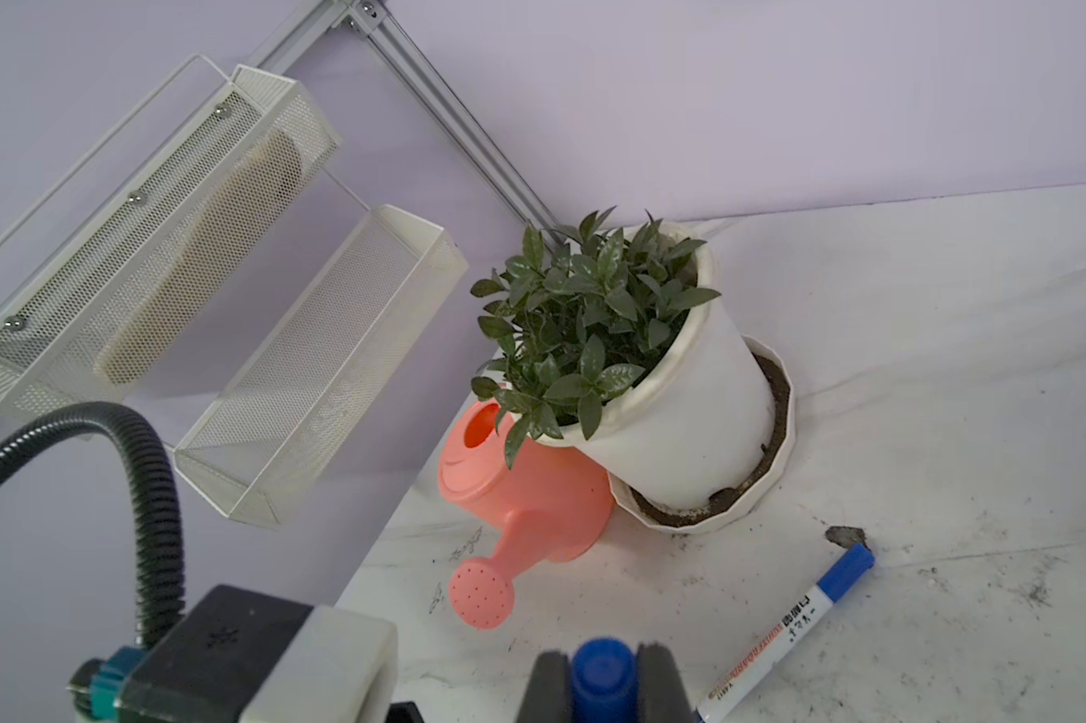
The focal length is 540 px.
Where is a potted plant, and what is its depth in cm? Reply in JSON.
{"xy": [654, 426], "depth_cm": 32.0}
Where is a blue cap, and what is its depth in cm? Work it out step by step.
Pixel: (857, 562)
Opposite edges: (825, 593), (868, 549)
Apparent size = √((868 − 825)² + (593 − 549)²) = 62 px
Actual size ≈ 3.4 cm
Depth = focal length × actual size ÷ apparent size = 540 × 3.4 ÷ 62 = 29.6 cm
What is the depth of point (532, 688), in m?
0.08
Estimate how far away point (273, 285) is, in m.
0.60
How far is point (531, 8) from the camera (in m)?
0.51
